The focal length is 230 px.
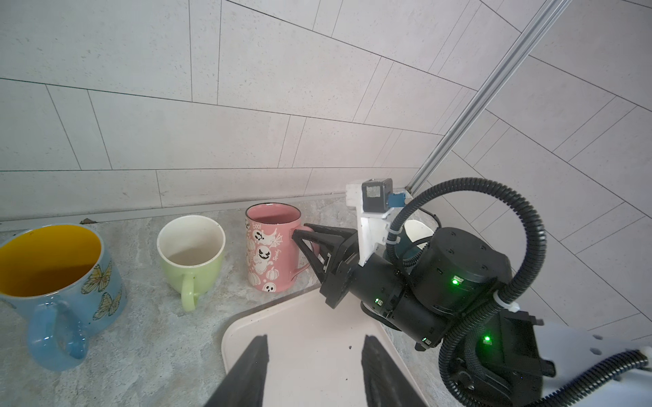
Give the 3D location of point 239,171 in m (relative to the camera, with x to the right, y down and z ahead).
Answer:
(-0.165, -0.092, 0.496)

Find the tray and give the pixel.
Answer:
[247,327]

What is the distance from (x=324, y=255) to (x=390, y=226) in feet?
0.350

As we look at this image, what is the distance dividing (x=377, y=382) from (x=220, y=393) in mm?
47

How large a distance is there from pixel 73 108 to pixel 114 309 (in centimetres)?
25.8

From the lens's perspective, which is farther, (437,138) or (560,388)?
(437,138)

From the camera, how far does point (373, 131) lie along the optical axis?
1.932 feet

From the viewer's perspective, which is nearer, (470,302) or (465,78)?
(470,302)

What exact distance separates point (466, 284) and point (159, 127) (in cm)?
45.8

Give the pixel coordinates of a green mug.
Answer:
[192,257]

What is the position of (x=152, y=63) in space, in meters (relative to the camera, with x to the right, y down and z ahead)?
(-0.221, -0.195, 0.310)

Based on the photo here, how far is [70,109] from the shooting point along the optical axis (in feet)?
0.999

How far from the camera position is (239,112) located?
40.8 centimetres

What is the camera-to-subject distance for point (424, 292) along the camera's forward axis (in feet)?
0.715

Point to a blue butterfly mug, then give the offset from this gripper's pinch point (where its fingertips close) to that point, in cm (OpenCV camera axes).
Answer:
[53, 268], offset (-31.1, 0.6, 17.6)

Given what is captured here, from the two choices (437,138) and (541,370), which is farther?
(437,138)

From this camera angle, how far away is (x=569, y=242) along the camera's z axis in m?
0.554

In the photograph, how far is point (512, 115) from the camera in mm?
620

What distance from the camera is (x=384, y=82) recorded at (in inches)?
19.59

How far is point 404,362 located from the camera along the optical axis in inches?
16.19
